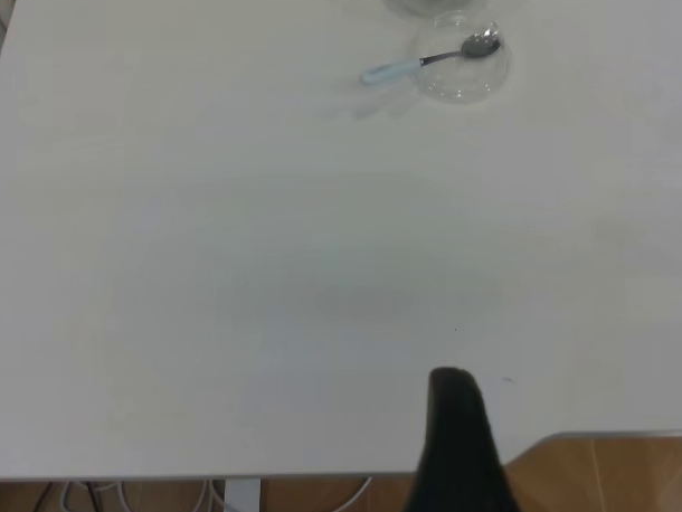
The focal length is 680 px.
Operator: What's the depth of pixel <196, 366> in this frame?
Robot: 47.6 centimeters.
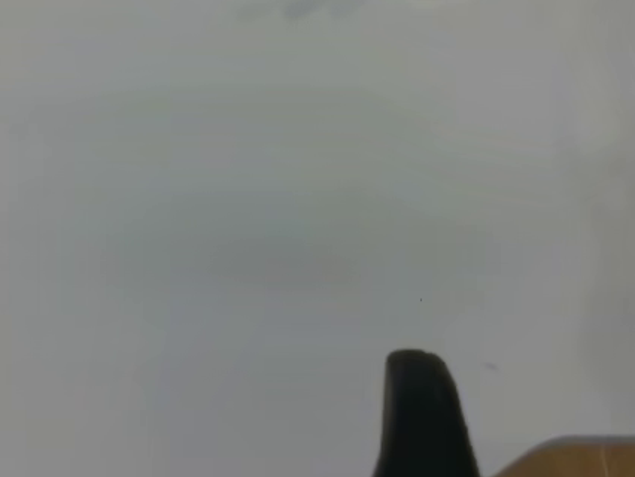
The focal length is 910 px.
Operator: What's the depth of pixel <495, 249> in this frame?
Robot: 50.2 centimeters.
